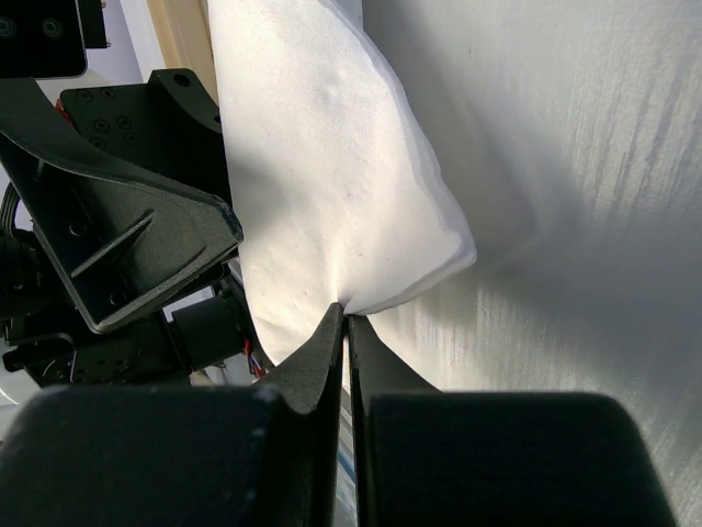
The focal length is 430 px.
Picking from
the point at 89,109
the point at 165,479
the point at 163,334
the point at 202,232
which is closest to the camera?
the point at 165,479

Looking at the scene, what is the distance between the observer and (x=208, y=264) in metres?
0.129

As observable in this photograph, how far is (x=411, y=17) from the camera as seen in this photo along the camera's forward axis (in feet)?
0.373

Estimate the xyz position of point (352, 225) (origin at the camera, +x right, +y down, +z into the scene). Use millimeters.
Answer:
(0, -12, 134)

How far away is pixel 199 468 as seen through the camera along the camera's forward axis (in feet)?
0.099

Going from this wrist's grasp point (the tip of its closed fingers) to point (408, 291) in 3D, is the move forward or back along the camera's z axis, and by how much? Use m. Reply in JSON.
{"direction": "back", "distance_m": 0.022}

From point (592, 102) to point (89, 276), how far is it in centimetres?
16.8

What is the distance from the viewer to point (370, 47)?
0.381 feet

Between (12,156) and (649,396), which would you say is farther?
(12,156)

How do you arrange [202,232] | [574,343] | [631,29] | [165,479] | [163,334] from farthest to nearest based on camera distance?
[163,334] > [202,232] > [574,343] > [631,29] > [165,479]

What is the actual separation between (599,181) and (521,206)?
0.067 ft

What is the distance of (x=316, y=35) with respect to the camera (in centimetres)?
12.1

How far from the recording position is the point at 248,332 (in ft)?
1.342

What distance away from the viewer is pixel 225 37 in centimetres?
14.4

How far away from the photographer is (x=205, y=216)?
0.123m

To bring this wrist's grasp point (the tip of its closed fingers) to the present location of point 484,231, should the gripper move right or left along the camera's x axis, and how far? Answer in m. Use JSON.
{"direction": "right", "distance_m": 0.039}

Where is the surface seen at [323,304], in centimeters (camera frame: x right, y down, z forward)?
(-1.1, 1.5, 15.5)

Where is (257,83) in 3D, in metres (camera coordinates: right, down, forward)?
(-0.032, -0.060, 0.142)

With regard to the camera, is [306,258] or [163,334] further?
[163,334]

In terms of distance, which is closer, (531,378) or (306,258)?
(531,378)

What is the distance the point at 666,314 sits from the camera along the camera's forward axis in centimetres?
8.2

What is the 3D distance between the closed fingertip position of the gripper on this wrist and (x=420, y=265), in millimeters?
39

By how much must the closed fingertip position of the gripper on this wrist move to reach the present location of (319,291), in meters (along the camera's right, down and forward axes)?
(-0.009, -0.008, 0.004)

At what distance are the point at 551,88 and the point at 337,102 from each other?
60mm

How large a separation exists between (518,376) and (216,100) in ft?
0.776

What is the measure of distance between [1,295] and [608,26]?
268mm
